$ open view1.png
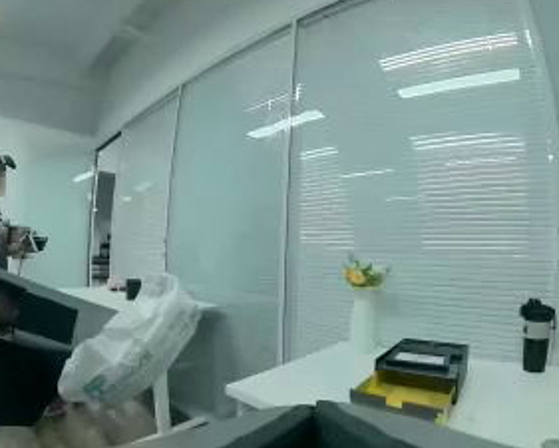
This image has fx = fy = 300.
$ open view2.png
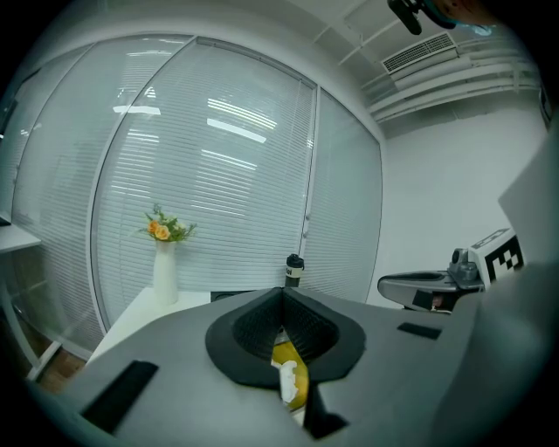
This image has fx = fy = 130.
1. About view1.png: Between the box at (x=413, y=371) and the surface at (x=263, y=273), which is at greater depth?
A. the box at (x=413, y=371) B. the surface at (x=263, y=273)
B. the surface at (x=263, y=273)
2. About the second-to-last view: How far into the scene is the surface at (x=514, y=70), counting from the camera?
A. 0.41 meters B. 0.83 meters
B. 0.83 meters
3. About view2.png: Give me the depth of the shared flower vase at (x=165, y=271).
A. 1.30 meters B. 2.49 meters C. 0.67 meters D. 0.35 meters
D. 0.35 meters
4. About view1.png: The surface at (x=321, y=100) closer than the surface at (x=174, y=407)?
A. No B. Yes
B. Yes
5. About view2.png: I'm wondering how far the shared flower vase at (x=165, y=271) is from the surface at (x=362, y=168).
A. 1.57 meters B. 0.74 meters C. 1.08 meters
A. 1.57 meters
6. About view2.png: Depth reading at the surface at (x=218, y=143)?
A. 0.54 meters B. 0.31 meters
A. 0.54 meters
